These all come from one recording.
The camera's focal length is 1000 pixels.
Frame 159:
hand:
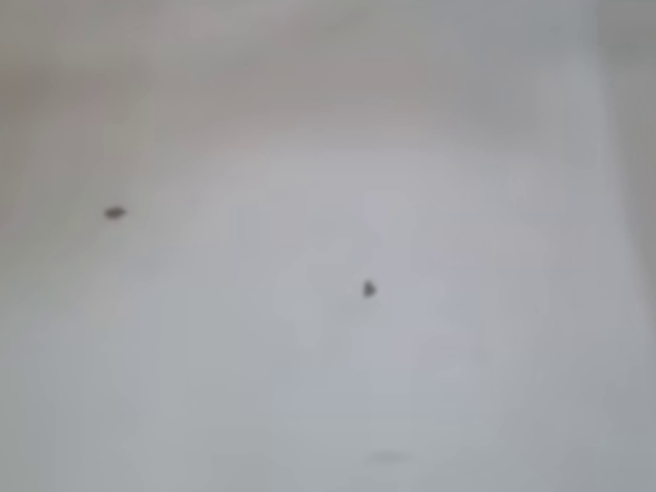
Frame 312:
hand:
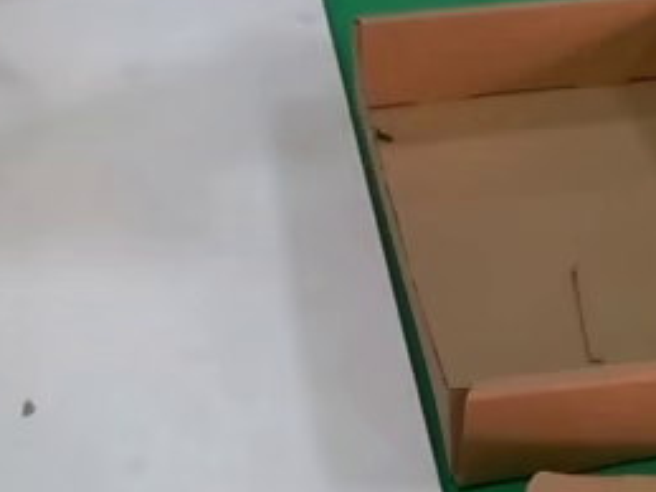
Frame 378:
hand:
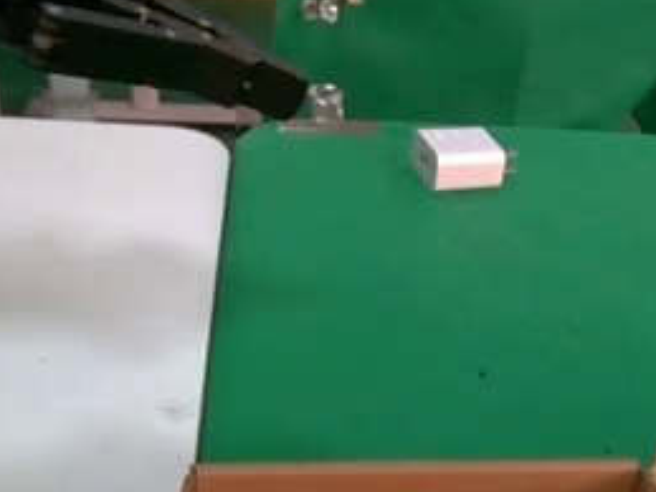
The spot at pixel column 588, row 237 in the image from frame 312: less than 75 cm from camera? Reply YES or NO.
YES
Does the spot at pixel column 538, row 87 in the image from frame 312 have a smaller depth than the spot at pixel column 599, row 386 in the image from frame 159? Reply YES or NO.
NO
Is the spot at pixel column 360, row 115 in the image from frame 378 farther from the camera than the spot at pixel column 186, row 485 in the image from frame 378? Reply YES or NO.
YES
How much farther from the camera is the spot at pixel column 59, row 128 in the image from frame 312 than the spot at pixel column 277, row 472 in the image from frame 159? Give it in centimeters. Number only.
18.8
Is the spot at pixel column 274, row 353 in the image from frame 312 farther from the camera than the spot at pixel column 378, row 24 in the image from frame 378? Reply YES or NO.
NO
